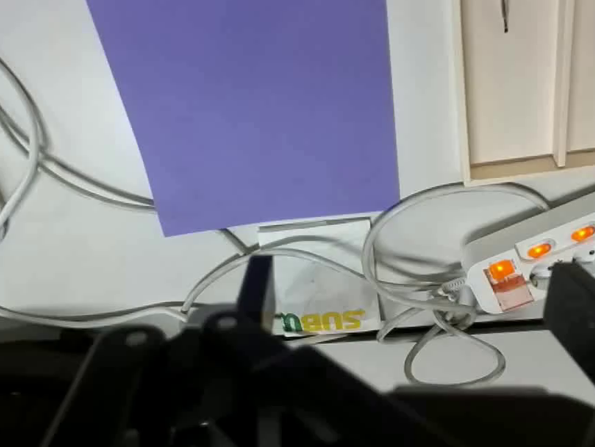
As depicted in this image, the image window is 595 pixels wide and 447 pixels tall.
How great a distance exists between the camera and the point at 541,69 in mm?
438

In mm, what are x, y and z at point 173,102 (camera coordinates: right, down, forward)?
(-118, -116, 494)

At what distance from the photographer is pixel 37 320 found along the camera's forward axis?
0.666 meters

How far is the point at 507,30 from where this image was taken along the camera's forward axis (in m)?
0.426

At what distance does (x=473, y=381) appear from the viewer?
0.670 metres

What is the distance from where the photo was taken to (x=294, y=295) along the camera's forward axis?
1.990 feet

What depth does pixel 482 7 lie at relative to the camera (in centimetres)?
41.9

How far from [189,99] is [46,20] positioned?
13.9cm

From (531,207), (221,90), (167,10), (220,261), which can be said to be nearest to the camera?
(167,10)

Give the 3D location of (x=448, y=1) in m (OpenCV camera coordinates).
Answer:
(0.127, -0.187, 0.423)

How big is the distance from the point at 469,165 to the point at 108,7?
359 mm

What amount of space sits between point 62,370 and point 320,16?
1.646ft

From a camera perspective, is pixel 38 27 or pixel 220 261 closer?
pixel 38 27

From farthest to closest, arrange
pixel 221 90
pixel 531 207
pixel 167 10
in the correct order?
pixel 531 207
pixel 221 90
pixel 167 10

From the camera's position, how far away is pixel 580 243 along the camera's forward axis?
48.1cm

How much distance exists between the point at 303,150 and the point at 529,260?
0.248 metres

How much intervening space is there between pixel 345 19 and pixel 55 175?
0.338 m

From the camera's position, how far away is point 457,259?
563mm

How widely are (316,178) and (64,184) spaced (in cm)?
26.8

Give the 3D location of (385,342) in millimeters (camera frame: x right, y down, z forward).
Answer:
(112, 151, 643)

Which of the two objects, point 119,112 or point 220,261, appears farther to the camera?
point 220,261

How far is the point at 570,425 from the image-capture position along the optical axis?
0.087 m

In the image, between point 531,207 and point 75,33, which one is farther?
point 531,207
